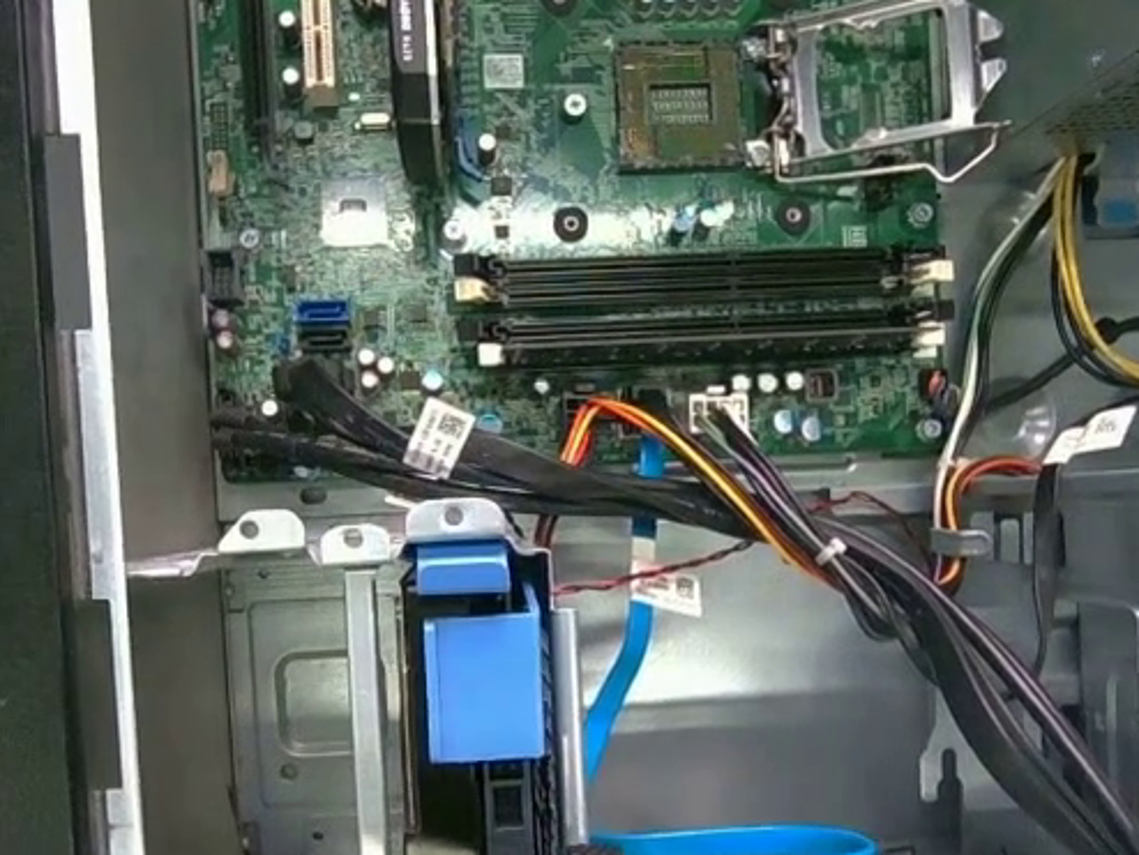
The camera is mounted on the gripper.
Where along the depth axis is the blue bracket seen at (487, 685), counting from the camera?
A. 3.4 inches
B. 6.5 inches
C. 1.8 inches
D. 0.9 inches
B.
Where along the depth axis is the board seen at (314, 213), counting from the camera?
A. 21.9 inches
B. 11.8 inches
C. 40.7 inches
B.
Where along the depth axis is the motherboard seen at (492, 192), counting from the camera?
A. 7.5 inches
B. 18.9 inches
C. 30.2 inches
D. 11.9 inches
D.
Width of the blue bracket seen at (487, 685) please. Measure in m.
0.022 meters
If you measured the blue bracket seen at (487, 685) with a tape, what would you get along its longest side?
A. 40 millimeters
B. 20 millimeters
A.
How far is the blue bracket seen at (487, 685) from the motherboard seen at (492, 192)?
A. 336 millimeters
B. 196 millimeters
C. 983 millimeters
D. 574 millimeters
B.
